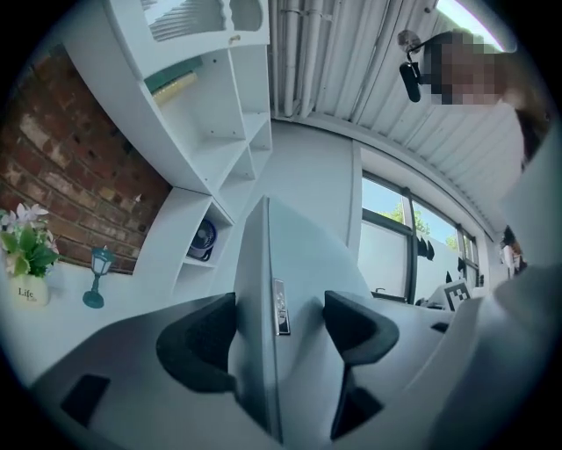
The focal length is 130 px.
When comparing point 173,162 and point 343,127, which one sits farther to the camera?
point 343,127

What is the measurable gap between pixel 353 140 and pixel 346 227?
3.920 ft

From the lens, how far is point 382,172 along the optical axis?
1465 mm

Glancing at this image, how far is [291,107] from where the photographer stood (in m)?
1.099

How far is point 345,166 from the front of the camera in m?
1.190

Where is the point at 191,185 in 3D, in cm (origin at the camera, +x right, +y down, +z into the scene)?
(-33.5, -14.8, 43.3)

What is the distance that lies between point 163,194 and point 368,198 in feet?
6.161

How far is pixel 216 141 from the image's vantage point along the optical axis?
0.560m

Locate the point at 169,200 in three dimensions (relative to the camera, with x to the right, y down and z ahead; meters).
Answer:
(-0.475, -0.104, 0.461)

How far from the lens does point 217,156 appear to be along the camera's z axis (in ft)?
1.696

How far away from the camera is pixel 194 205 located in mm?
452

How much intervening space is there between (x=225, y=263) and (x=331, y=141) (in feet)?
5.314

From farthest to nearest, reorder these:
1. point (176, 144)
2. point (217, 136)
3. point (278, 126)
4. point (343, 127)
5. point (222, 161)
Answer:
point (278, 126) → point (343, 127) → point (217, 136) → point (222, 161) → point (176, 144)

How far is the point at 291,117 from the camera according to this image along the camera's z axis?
1205 millimetres

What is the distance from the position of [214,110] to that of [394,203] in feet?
6.750

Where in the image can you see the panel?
(293, 264)

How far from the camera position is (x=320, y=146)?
129.0 cm

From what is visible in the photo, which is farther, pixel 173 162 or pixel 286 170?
pixel 286 170
